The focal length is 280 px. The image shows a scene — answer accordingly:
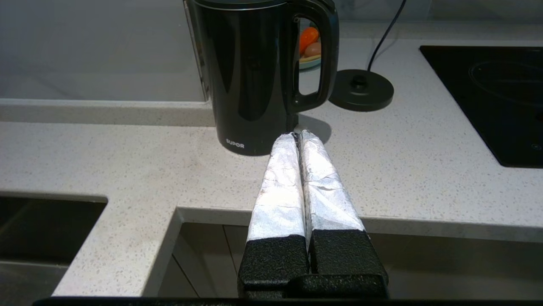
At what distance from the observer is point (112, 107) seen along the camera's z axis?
0.479 meters

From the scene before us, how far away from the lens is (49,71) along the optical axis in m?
0.453

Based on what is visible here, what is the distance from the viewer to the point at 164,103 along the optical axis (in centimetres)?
47.8

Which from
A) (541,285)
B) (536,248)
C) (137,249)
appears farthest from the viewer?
(541,285)

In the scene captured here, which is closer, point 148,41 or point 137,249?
point 137,249

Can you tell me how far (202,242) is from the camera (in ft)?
1.464

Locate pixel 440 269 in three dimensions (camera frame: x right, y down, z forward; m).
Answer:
(0.284, 0.189, 0.456)

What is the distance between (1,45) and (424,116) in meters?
0.724

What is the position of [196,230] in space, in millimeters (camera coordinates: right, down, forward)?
(-116, 112, 419)

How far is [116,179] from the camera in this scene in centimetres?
41.8

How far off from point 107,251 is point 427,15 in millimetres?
887

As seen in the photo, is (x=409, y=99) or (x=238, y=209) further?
(x=409, y=99)

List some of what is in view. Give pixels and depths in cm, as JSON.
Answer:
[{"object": "loop handle", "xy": [324, 51], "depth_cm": 33.3}]

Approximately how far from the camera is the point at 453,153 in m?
0.442

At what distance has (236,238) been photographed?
431mm

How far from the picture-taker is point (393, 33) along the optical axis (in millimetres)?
746

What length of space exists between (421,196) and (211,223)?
30.5 centimetres

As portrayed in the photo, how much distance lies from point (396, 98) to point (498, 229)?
0.293 metres
